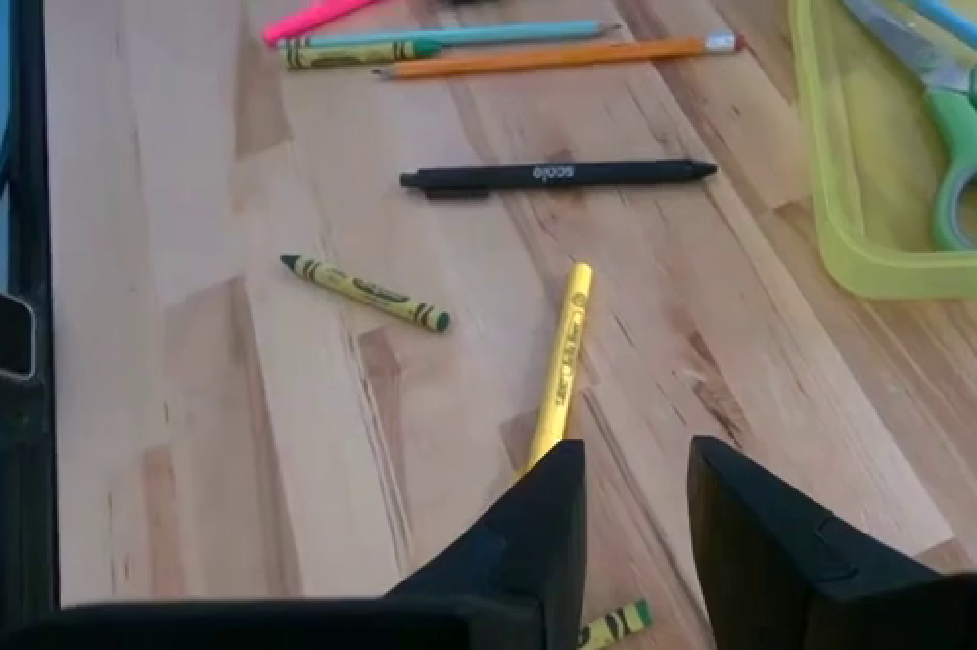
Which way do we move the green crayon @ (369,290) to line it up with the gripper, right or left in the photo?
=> right
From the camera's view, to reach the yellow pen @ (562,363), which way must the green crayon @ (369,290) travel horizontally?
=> right
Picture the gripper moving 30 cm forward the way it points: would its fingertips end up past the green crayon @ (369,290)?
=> yes
